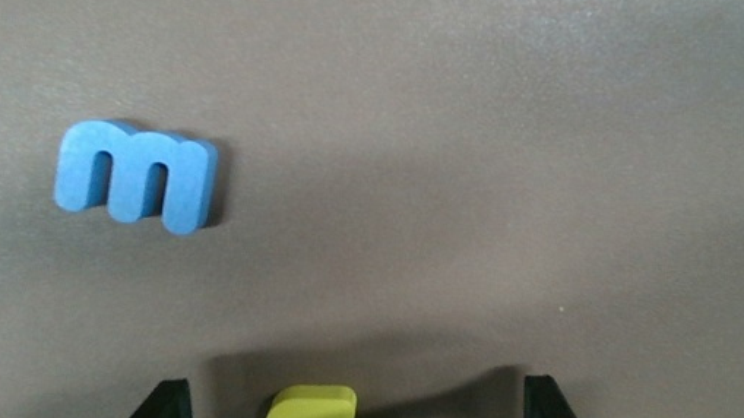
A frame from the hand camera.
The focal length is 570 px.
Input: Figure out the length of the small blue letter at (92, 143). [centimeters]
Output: Somewhere around 3.8 cm.
